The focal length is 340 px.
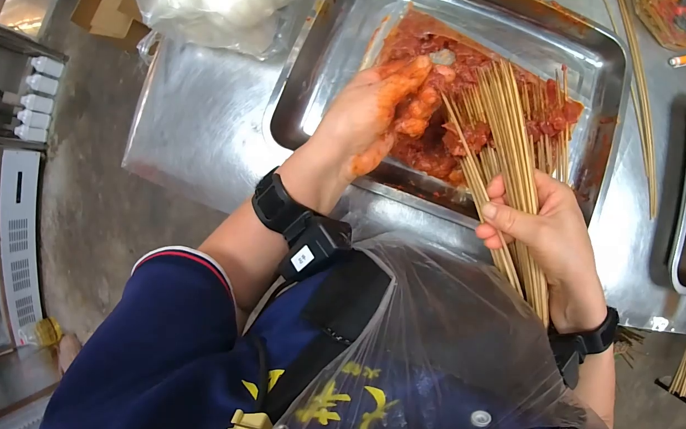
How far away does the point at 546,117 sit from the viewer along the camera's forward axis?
0.912 ft

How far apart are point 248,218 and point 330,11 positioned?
0.262 meters

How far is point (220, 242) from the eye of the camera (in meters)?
0.290

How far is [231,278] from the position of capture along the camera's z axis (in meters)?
0.291

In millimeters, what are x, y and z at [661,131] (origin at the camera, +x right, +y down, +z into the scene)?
(430, -105, 303)

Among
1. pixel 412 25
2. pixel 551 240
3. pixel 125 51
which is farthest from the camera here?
pixel 125 51

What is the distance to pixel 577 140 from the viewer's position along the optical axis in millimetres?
329

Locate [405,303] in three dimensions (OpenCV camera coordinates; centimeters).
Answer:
(3.8, 5.6, 20.6)

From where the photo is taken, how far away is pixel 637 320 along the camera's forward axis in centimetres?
32.3

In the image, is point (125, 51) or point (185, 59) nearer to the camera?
point (185, 59)

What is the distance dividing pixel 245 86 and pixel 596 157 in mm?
453

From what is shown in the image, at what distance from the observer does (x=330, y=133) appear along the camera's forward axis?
0.254 metres

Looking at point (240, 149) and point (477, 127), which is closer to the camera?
point (477, 127)

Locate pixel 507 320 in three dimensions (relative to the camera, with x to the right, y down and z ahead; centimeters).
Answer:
(11.5, 7.9, 21.6)

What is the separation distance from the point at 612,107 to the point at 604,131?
0.034 meters

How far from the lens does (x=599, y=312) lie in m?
0.223

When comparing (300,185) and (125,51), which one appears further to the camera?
(125,51)

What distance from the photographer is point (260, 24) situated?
33.1 cm

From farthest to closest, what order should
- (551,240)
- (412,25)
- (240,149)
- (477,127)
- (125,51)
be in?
1. (125,51)
2. (240,149)
3. (412,25)
4. (477,127)
5. (551,240)

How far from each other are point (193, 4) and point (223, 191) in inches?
9.42

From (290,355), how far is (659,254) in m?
0.481

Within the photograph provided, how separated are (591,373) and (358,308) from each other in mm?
243

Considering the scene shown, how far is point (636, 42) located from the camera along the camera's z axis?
29.8 centimetres
